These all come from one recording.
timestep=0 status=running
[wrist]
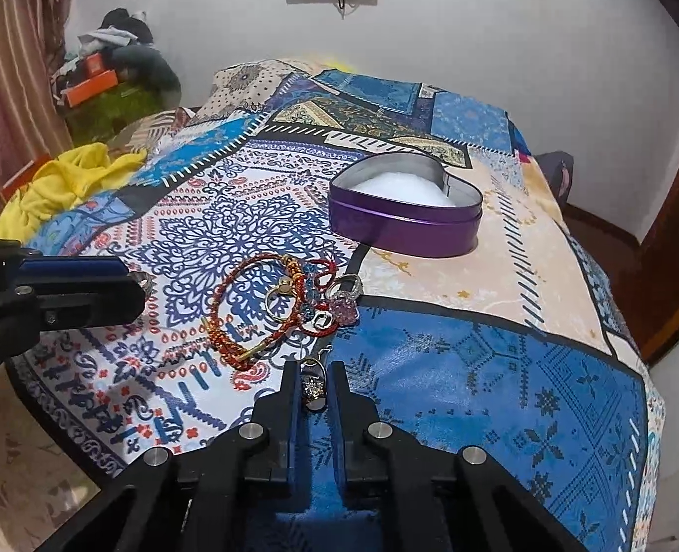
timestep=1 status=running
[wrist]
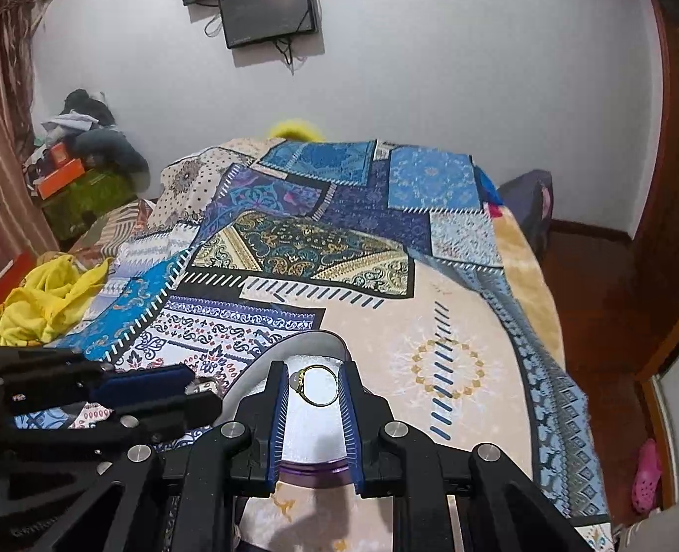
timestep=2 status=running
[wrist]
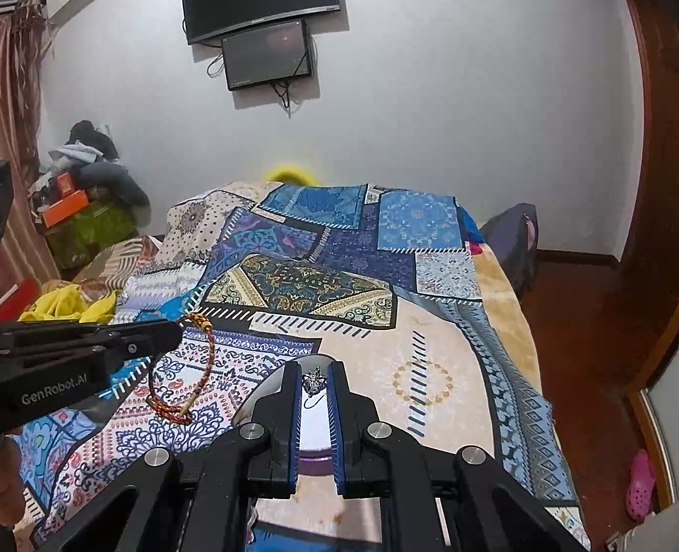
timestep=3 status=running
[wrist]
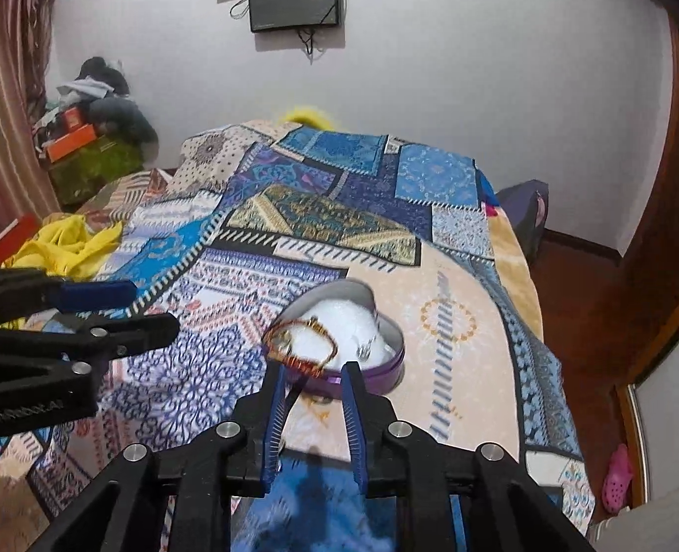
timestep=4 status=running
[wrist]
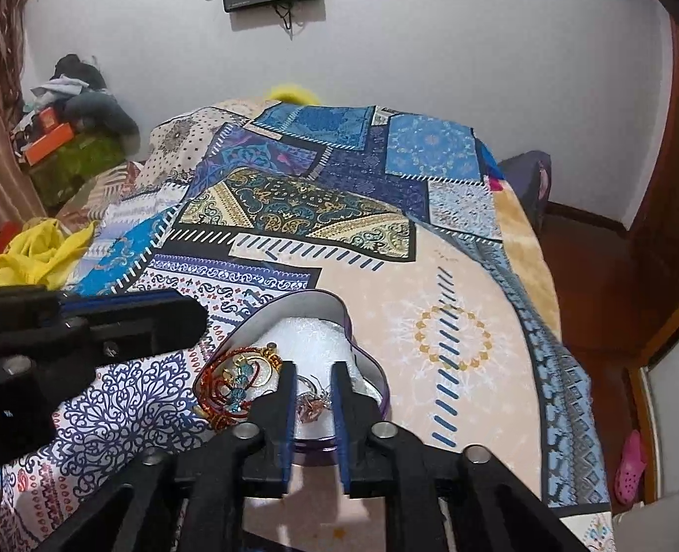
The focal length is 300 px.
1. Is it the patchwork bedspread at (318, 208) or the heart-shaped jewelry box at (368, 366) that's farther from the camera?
the patchwork bedspread
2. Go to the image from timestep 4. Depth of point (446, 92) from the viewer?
approximately 111.1 centimeters
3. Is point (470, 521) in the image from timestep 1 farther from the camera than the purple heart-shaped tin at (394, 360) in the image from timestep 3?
no
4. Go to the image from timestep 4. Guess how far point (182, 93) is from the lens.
approximately 118.1 centimeters
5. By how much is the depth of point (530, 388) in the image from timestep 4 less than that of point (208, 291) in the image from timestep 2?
22.1 centimeters
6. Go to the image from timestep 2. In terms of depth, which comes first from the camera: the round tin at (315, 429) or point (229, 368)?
the round tin at (315, 429)
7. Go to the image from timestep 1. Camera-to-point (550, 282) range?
approximately 111.5 centimeters
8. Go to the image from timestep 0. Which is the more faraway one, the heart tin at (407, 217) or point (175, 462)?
the heart tin at (407, 217)
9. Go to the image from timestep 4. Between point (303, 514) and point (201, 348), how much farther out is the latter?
approximately 8.8 centimeters
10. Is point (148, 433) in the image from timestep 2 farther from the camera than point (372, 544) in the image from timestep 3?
yes
